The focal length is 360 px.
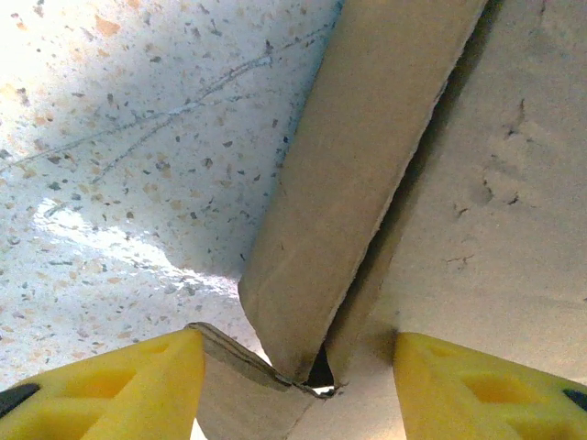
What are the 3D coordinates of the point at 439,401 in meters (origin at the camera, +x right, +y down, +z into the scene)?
(0.027, 0.034, 0.066)

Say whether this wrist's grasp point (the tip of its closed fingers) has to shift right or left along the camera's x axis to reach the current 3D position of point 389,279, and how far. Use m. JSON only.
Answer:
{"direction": "right", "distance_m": 0.021}

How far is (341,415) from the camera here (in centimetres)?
10.2

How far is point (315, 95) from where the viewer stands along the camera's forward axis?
110mm

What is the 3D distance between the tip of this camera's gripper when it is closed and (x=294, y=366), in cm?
0.8

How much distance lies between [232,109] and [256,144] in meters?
0.014

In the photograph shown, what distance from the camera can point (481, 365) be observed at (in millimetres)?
71

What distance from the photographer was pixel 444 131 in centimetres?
7.1

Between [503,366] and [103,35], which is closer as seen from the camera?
[503,366]

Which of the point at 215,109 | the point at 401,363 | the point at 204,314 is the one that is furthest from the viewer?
the point at 204,314

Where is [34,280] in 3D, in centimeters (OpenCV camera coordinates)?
(-8.3, 1.9, 11.3)

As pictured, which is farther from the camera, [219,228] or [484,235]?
[219,228]

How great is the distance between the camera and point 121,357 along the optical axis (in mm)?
74

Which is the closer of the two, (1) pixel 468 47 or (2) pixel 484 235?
(1) pixel 468 47

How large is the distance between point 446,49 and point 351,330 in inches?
2.58

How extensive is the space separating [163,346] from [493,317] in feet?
0.320

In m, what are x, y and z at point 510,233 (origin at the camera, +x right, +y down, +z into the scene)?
(0.058, 0.004, 0.095)

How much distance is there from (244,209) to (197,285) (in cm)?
3.6

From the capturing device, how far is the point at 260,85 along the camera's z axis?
0.113 meters

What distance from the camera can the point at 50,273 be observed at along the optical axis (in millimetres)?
115

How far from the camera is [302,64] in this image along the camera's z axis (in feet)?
0.378

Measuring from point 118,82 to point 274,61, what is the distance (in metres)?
0.046

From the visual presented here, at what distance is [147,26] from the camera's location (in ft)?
0.311

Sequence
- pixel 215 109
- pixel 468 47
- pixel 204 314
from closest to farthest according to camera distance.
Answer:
pixel 468 47 → pixel 215 109 → pixel 204 314

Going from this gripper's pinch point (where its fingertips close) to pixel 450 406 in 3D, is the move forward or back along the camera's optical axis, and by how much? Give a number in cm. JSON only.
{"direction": "back", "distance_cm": 3.2}

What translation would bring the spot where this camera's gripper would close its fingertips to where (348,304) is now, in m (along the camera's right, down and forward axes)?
(0.013, -0.013, -0.004)

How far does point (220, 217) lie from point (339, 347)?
0.207 feet
